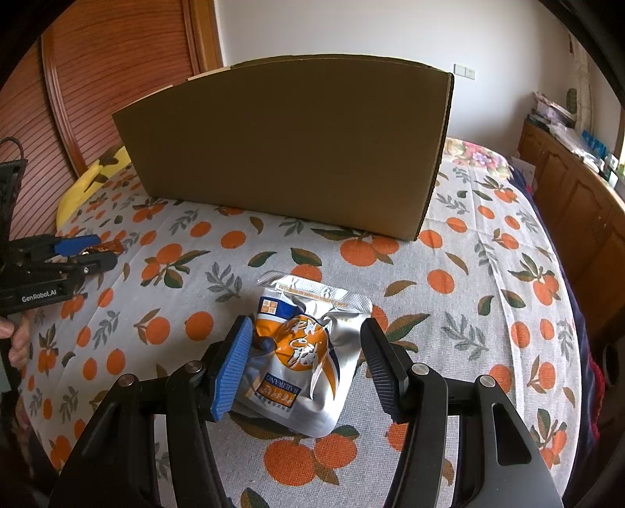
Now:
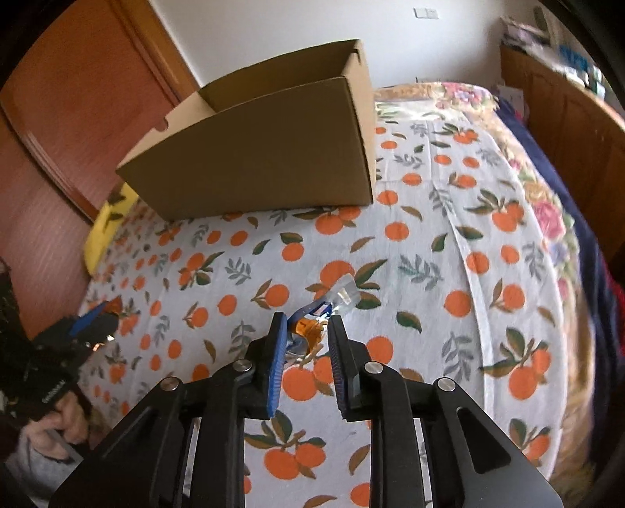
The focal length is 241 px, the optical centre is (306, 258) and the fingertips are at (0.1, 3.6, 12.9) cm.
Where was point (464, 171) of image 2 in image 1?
[506, 230]
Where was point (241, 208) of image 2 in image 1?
[244, 205]
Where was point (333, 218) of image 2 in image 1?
[364, 246]
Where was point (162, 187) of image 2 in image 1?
[157, 149]
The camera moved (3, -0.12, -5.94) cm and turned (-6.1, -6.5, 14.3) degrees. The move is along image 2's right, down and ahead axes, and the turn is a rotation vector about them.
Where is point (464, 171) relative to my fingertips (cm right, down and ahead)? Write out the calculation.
In image 1: (506, 230)
Lens distortion: too large to triangulate
Depth ≈ 20.2 cm
Right of the camera ≈ 16.7 cm
Down from the camera ≈ -9.2 cm
Offset = (right, down, depth) − fingertips = (16.7, -9.2, 20.2) − (0.1, 3.6, 12.9) = (16.6, -12.8, 7.3) cm
Is that point where the fingertips would close? no
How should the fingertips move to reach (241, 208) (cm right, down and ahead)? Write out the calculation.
In image 1: (244, 205)
Lens distortion: small
Corrected for the turn = (244, 205) rotated by (6.1, 6.5, -14.3) degrees = (257, 193)
Parallax in x = 257 − 241 = 16 px
Pixels from centre = 257 − 306 = -49 px
Depth = (focal length × move right − pixels from centre × move ahead) / parallax = (241 × 3 − (-49) × (-5.94)) / 16 = (723 − 291.06) / 16 = 431.94 / 16 = 27.0 cm
Right of the camera ≈ -7.6 cm
Down from the camera ≈ -5.8 cm
Offset = (right, down, depth) − fingertips = (-7.6, -5.8, 27.0) − (0.1, 3.6, 12.9) = (-7.7, -9.4, 14.1) cm
Is that point where the fingertips would close? no
